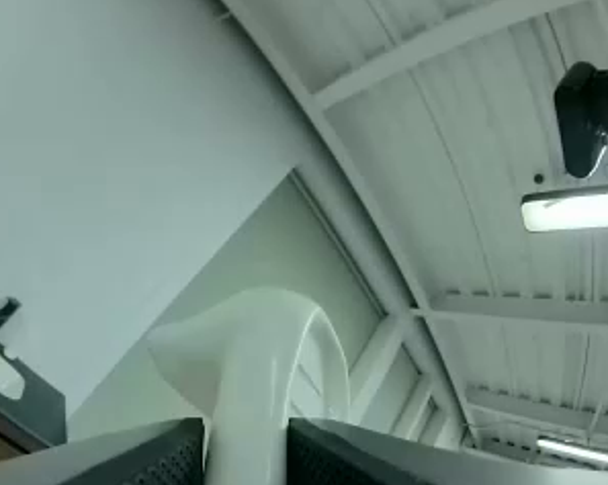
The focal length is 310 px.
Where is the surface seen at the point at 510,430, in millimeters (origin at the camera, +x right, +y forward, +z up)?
(3075, 3693, -2559)

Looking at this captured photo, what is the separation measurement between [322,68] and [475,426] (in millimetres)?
4754

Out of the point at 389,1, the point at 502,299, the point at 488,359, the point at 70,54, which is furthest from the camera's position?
the point at 488,359

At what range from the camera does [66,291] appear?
0.977 meters

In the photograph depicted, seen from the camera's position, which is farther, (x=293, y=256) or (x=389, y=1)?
(x=293, y=256)

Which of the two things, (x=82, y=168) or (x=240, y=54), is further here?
(x=240, y=54)

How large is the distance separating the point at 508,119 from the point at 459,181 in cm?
48.7

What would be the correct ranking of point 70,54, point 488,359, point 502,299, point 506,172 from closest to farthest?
point 70,54 → point 506,172 → point 502,299 → point 488,359

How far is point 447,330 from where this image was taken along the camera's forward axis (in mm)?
2881

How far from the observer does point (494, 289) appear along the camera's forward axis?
228.5 cm

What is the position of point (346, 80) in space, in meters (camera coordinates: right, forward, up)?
(0.242, 1.557, 0.840)

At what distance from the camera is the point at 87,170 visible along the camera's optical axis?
3.485 ft

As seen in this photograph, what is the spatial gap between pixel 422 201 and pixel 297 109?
102.1 cm

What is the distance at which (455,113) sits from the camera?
1577mm

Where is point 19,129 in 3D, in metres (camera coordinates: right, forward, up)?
(-1.083, 0.872, 0.483)

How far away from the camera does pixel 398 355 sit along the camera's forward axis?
2.890 m

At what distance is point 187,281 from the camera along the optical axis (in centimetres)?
134.9

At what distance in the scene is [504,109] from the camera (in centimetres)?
141.8

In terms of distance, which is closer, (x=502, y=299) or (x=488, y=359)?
(x=502, y=299)

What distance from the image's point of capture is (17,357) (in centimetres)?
80.5

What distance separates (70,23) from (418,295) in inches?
113.34

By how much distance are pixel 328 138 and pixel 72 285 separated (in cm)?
159.2

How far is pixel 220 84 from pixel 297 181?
0.794 meters
